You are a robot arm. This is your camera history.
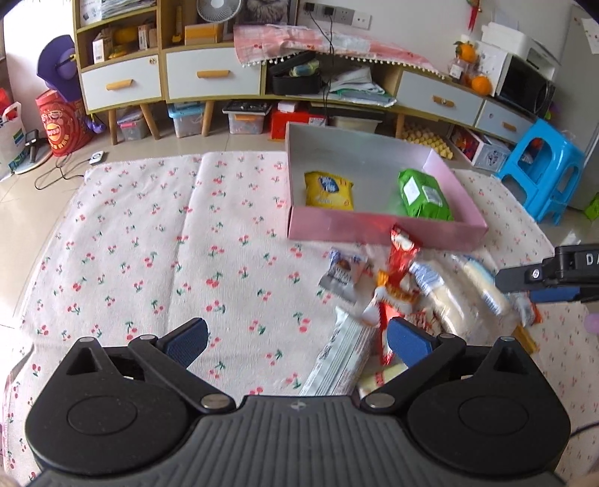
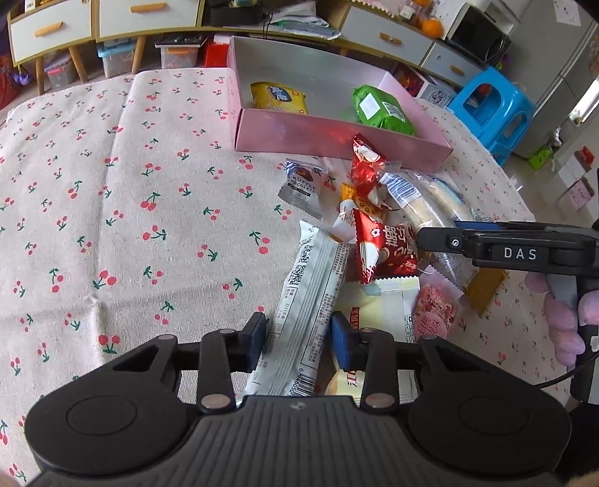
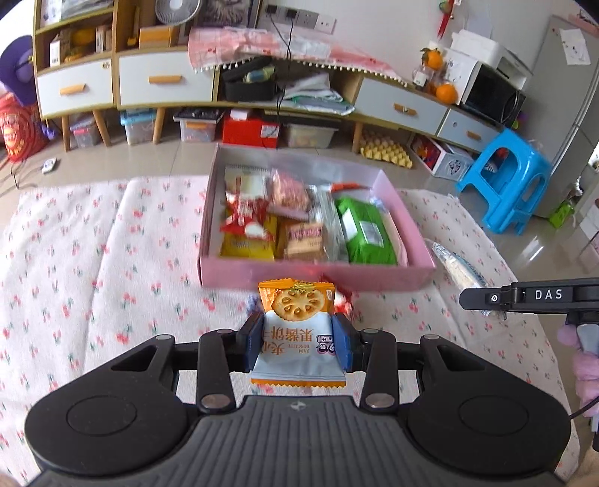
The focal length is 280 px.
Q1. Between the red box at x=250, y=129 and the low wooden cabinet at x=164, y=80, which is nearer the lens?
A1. low wooden cabinet

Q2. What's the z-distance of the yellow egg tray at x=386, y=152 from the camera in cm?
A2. 123.9

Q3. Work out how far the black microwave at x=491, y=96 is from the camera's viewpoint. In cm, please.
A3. 94.8

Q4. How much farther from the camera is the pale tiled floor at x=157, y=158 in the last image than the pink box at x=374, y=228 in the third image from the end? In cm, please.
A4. 63.5

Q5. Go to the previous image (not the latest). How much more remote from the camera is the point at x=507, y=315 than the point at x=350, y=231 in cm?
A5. 3.7

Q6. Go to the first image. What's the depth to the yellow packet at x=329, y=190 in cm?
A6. 31.4

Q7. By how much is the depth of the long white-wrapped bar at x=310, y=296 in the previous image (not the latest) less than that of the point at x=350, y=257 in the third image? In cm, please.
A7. 13.8

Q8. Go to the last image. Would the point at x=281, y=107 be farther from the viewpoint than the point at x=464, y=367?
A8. Yes.

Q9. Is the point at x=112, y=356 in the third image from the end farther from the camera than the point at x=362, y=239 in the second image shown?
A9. No.

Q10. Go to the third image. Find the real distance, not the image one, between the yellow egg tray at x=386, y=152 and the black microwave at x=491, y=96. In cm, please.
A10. 66.1

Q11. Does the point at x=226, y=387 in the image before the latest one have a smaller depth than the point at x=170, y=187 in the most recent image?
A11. Yes.

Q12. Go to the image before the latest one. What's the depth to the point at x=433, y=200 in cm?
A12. 21.3

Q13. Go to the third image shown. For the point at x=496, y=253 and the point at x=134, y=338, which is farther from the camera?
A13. point at x=496, y=253

